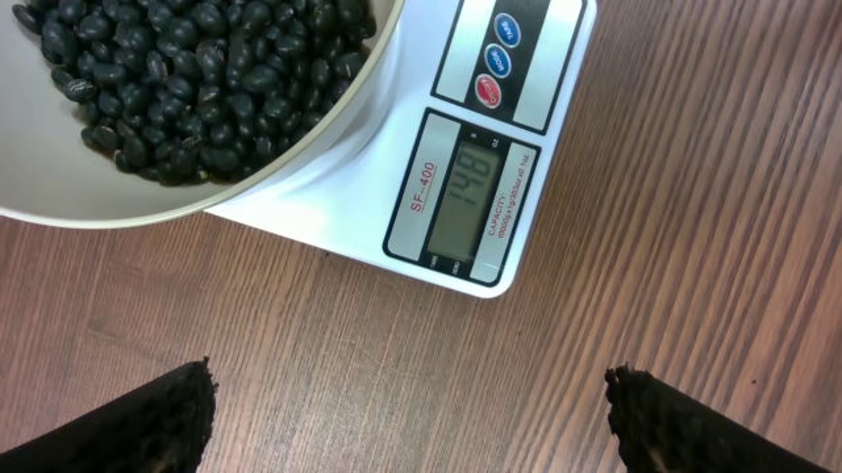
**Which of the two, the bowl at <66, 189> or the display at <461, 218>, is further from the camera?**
I'd go with the display.

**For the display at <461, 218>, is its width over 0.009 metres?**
Yep

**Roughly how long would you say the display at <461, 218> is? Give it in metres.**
It's 0.050 metres long.

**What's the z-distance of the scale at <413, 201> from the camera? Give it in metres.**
Roughly 0.188 metres from the viewpoint.

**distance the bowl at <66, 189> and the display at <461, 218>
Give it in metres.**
Looks like 0.142 metres.

